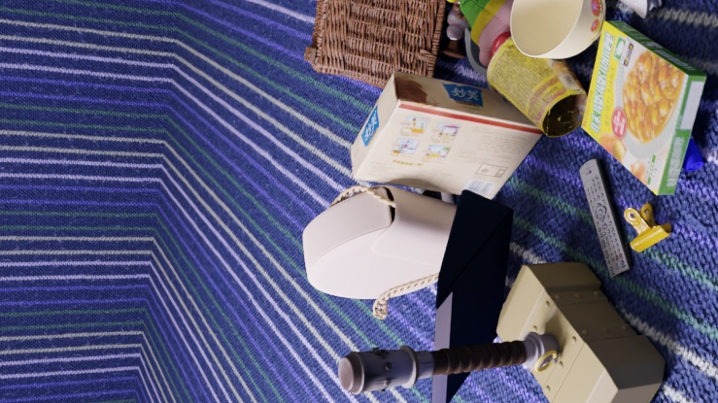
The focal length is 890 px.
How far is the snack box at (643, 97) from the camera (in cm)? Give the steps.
Opposite edges: (607, 21), (672, 194)
Physical size ≈ 19.5 cm
Size in the image = √((672 - 607)² + (194 - 21)²) = 185 px
Depth = focal length × physical size / size in the image = 890 × 19.5 / 185 = 93.8 cm
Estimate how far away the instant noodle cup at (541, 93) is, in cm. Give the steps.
Opposite edges: (496, 48), (580, 123)
Physical size ≈ 13.4 cm
Size in the image = √((580 - 496)² + (123 - 48)²) = 113 px
Depth = focal length × physical size / size in the image = 890 × 13.4 / 113 = 105.5 cm
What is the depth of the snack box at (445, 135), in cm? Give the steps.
Opposite edges: (364, 122), (535, 145)
Physical size ≈ 22.1 cm
Size in the image = √((535 - 364)² + (145 - 122)²) = 173 px
Depth = focal length × physical size / size in the image = 890 × 22.1 / 173 = 113.7 cm
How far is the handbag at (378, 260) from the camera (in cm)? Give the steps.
Opposite edges: (301, 243), (447, 243)
Physical size ≈ 19.9 cm
Size in the image = 447 - 301 = 146 px
Depth = focal length × physical size / size in the image = 890 × 19.9 / 146 = 121.3 cm
